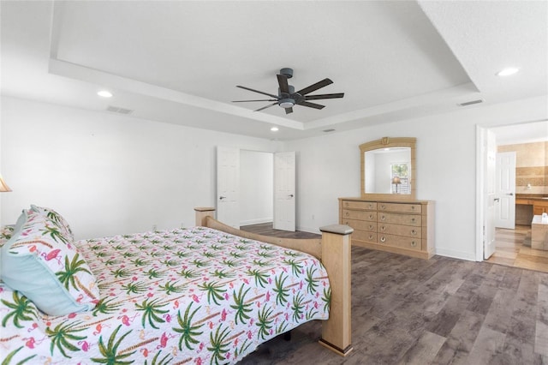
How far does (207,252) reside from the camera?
2203 mm

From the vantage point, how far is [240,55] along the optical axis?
2738 mm

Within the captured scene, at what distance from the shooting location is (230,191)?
5.98 metres

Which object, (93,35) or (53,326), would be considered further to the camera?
(93,35)

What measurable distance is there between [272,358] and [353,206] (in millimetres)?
3735

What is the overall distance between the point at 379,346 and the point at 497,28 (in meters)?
2.58

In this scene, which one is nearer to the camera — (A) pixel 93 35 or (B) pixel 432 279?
(A) pixel 93 35

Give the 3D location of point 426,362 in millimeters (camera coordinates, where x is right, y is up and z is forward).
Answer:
(1064, -1255, 1808)

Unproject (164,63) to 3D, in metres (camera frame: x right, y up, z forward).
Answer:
(-1.22, 1.33, 2.91)

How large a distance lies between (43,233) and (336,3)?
2.40 metres

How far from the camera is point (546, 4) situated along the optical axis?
1.70 m

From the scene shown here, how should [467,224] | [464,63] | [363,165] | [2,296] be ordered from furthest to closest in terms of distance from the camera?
[363,165], [467,224], [464,63], [2,296]

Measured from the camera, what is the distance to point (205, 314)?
136 centimetres

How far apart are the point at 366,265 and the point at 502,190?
18.1 ft

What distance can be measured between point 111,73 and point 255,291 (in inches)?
124

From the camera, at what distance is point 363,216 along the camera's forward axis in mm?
5008

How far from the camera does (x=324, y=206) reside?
20.5 ft

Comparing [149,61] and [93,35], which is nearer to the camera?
[93,35]

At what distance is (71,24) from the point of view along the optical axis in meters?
2.21

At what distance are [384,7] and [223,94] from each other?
248cm

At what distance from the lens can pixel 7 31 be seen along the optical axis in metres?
2.12

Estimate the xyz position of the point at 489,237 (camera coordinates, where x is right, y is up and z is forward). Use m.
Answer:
(3.49, -0.90, 4.21)

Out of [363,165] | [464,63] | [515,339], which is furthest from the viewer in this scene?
[363,165]
